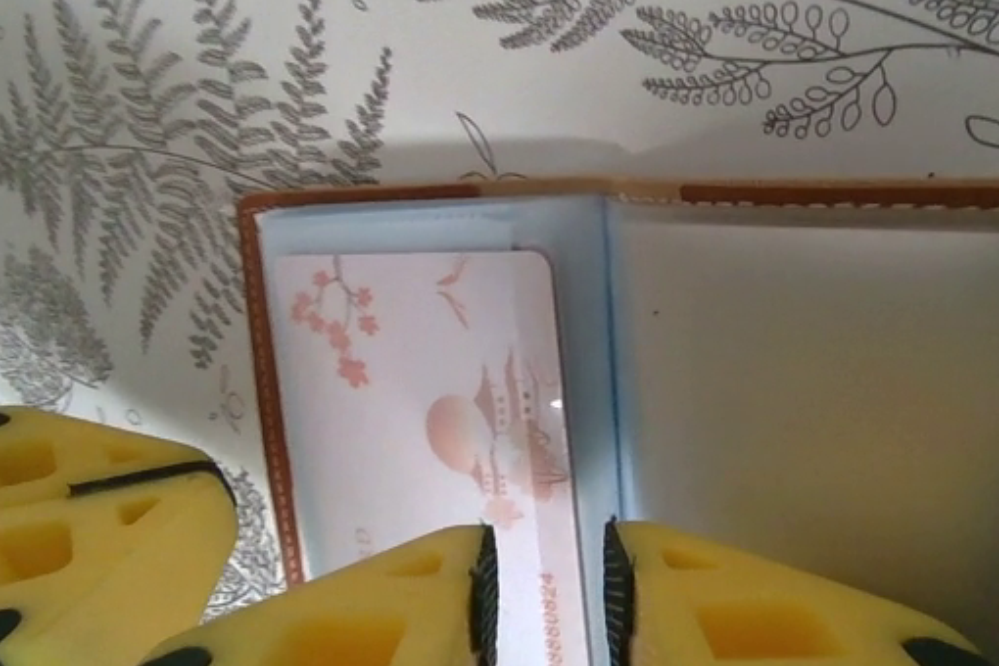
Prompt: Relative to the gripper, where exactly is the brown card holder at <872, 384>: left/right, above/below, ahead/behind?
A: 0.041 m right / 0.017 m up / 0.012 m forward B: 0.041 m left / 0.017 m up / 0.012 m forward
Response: A: 0.041 m right / 0.017 m up / 0.012 m forward

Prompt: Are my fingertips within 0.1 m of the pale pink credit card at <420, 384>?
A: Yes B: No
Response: A: Yes

